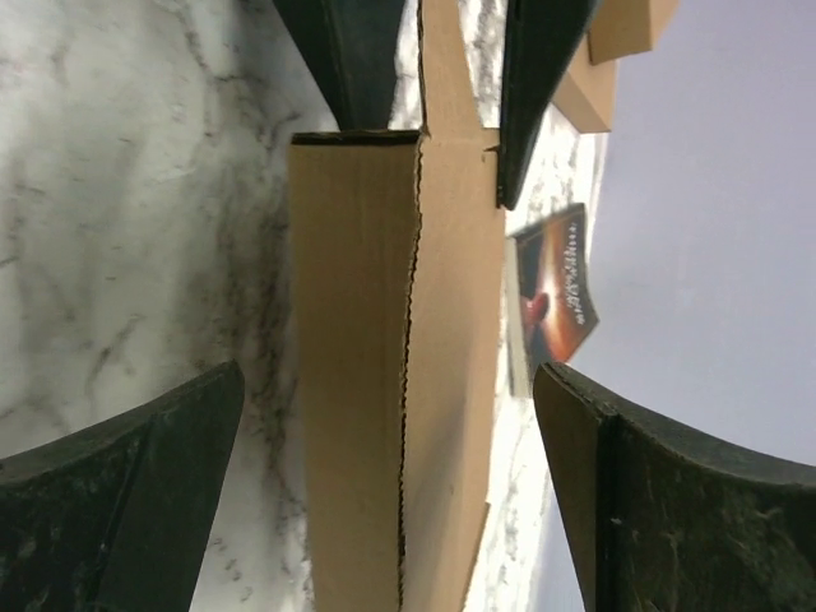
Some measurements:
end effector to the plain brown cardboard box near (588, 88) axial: 36.7 centimetres
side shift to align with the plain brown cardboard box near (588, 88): 17.7 centimetres right
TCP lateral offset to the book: 14.8 centimetres right
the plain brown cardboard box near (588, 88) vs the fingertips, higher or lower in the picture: higher
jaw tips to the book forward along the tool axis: 22.9 centimetres
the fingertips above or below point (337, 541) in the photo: above
